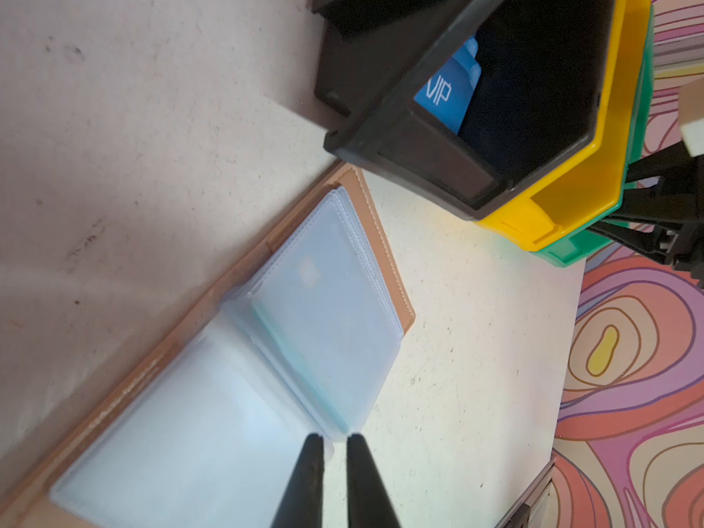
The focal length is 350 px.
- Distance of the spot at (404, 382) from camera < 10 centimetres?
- no
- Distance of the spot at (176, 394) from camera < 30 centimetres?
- yes
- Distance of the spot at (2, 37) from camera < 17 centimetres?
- yes
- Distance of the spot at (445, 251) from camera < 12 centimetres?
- no
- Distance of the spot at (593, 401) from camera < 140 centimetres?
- yes
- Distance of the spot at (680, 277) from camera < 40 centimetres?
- no
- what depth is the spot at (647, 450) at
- I'd say 62.0 centimetres.
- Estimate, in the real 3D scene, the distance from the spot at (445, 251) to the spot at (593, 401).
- ~63.2 centimetres
